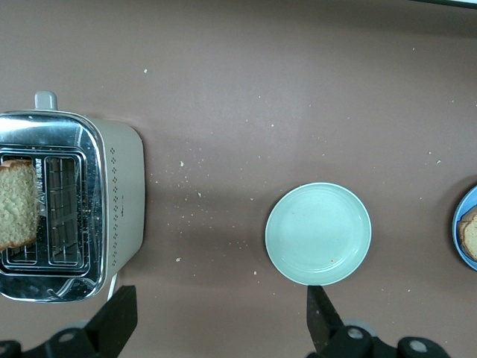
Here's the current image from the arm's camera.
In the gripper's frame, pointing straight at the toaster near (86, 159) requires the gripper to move up.
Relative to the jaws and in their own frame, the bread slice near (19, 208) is 10 in left, 1 in up and 8 in forward.
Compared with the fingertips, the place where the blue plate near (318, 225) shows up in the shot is higher.
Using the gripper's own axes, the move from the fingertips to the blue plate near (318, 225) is 6 in right, 2 in down and 15 in forward.
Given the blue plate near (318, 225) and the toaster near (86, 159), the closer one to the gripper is the toaster.
